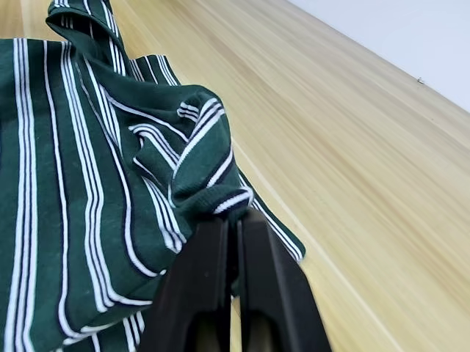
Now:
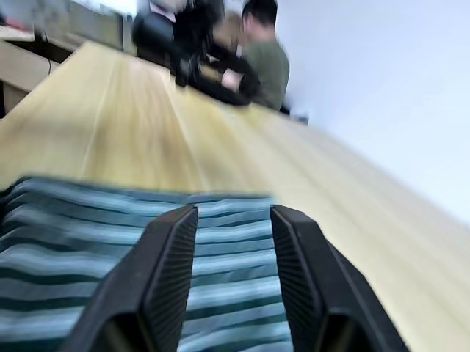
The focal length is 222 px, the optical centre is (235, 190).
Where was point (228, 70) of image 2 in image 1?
out of view
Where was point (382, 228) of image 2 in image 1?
[281, 103]
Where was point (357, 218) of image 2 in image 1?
[252, 97]
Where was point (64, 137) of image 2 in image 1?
out of view
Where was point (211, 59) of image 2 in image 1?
out of view
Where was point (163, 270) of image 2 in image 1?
on the gripper
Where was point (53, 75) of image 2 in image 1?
out of view
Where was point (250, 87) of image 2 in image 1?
out of view
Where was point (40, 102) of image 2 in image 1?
out of view
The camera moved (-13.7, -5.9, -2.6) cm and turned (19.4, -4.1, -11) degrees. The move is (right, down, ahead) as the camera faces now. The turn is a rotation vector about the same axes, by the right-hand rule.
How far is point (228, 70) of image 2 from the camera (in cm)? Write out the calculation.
Match in image 1: out of view, so can't triangulate
Estimated depth ≈ 26.6 cm
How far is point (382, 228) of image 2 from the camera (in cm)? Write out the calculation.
Match in image 1: (281, 103)
Lens distortion: small
With the camera's turn undone = (281, 103) rotated by (-19.4, 4.1, 11) degrees = (303, 192)
Parallax in x = 303 − 382 = -79 px
Pixels from centre = 303 − 235 = 68 px
Depth = (focal length × move right − pixels from centre × move ahead) / parallax = (222 × (-13.7) − 68 × (-2.6)) / (-79) = (-3041.4 − (-176.8)) / (-79) = -2864.6 / (-79) = 36.3 cm
